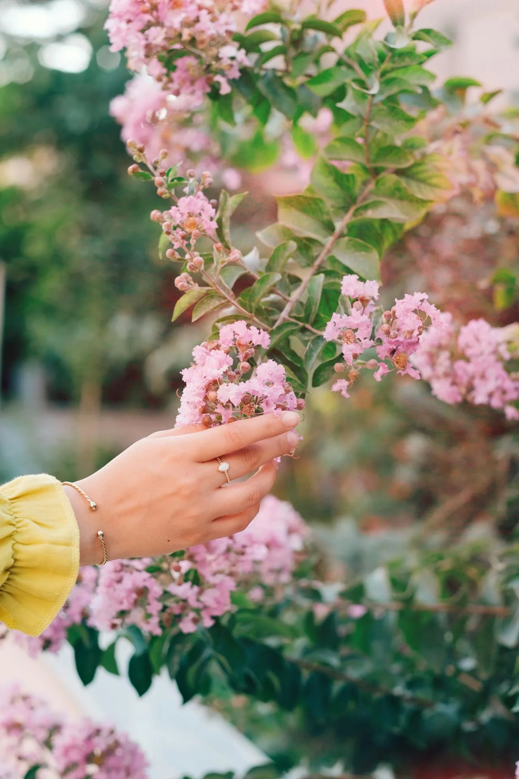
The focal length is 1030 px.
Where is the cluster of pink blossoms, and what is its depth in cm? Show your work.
Location: (175, 582)
Opposite edges: (19, 640), (306, 535)
Apparent size = √((306 − 19)² + (640 − 535)²) = 306 px
Real size ≈ 25.0 cm
Depth = focal length × real size ÷ apparent size = 1030 × 25.0 ÷ 306 = 84.2 cm
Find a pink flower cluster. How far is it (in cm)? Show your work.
Location: (237, 564)
Opposite edges: (172, 612), (301, 519)
Apparent size = √((301 − 172)² + (612 − 519)²) = 159 px
Real size ≈ 13.5 cm
Depth = focal length × real size ÷ apparent size = 1030 × 13.5 ÷ 159 = 87.5 cm
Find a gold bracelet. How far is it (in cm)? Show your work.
Location: (92, 508)
Opposite edges: (72, 481), (107, 561)
Apparent size = √((107 − 72)² + (561 − 481)²) = 87 px
Real size ≈ 5.9 cm
Depth = focal length × real size ÷ apparent size = 1030 × 5.9 ÷ 87 = 69.9 cm
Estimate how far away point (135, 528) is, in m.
0.699
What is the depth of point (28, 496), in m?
0.708
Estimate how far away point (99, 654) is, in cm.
91.2
